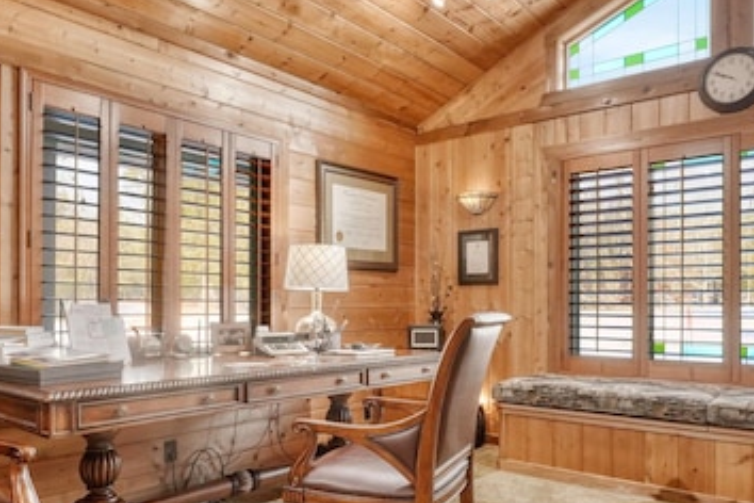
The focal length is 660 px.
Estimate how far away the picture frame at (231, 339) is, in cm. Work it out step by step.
Edge pixels: (209, 338), (253, 338)
Physical size ~ 22.2 cm
Size in pixels = 253 - 209 = 44 px
Distance = focal length * physical size / size in pixels = 660 * 22.2 / 44 = 333.0 cm
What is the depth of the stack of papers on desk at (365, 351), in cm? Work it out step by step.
Edge pixels: (325, 352), (396, 352)
Physical size ~ 36.1 cm
Size in pixels = 396 - 325 = 71 px
Distance = focal length * physical size / size in pixels = 660 * 36.1 / 71 = 335.6 cm
